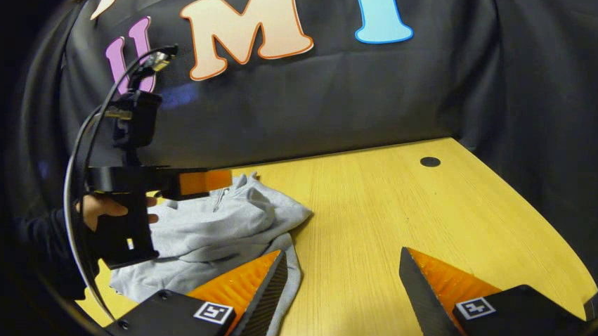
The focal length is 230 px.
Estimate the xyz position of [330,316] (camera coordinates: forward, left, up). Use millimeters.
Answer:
(239, -30, -226)

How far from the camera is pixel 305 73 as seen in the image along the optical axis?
57.1 cm

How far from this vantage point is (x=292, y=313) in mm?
256

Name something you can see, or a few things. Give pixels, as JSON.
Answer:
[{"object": "cable", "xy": [68, 178]}]

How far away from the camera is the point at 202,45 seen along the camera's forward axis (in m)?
0.529

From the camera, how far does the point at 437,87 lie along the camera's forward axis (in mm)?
538

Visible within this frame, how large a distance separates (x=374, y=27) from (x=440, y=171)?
480mm

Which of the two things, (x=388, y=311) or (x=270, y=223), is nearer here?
(x=388, y=311)

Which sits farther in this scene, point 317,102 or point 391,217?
point 317,102

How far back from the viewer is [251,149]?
2.295 ft

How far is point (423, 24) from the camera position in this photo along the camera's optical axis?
18.00 inches

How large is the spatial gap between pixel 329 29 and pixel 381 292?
676 mm

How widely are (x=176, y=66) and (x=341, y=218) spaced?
0.673 metres

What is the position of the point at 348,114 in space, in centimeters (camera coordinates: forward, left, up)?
(61.4, -13.7, 17.2)

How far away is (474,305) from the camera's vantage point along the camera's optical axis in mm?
54

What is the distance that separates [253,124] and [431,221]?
1.810 ft

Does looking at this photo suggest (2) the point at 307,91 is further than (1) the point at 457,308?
Yes

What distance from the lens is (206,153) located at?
71.6 cm
